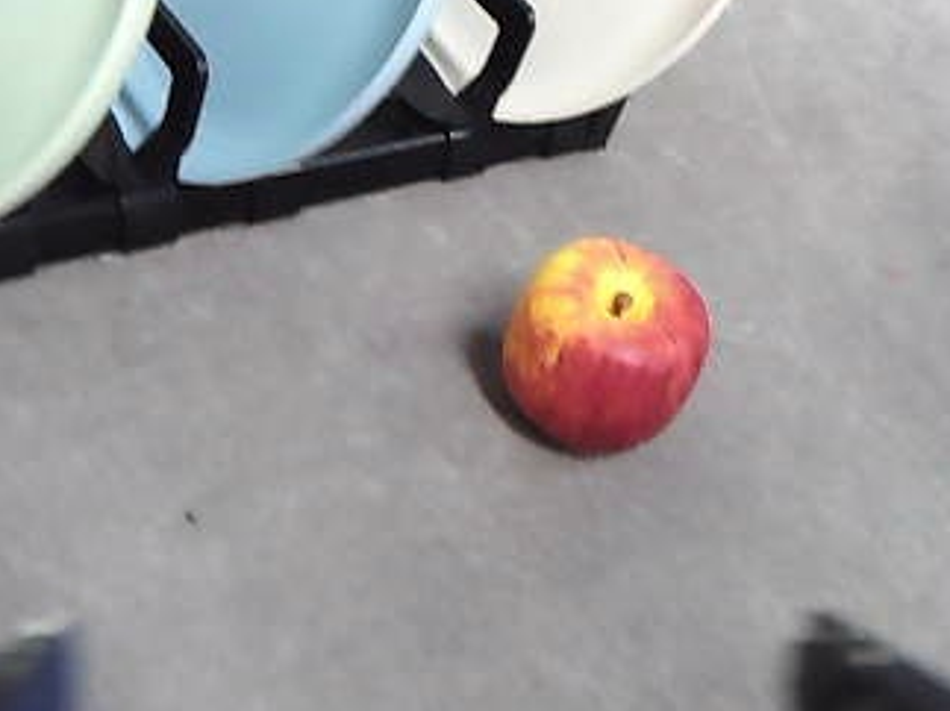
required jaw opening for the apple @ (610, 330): 68 mm
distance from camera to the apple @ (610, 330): 462 mm
